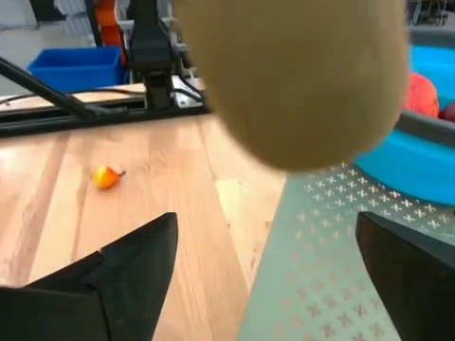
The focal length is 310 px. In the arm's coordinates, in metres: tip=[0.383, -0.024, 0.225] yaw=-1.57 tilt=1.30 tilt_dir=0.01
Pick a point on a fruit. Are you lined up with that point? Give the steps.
Fruit: pixel (297, 76)
Where the gripper would land if it went straight down: (261, 329)
Gap right in the image ≈ 0.003 m
Gap up in the image ≈ -0.015 m (as if seen from straight overhead; perspective puts the point's pixel above the landing spot)
Image right, in the arm's axes = (cos(yaw), sin(yaw)) = (cos(-1.57), sin(-1.57)) = (0.001, -1.000)
Image up, in the arm's axes = (-sin(yaw), cos(yaw)) = (1.000, 0.001)
Move = gap right × image right + gap up × image up = 0.003 × (0.001, -1.000) + (-0.015) × (1.000, 0.001) = (-0.015, -0.003) m
New position = tip + move = (0.383, -0.024) + (-0.015, -0.003) = (0.368, -0.027) m
Length of the move = √((-0.015)² + (-0.003)²) = 0.015 m
Lined up (within 0.02 m)? 0.015 < 0.02, so yes
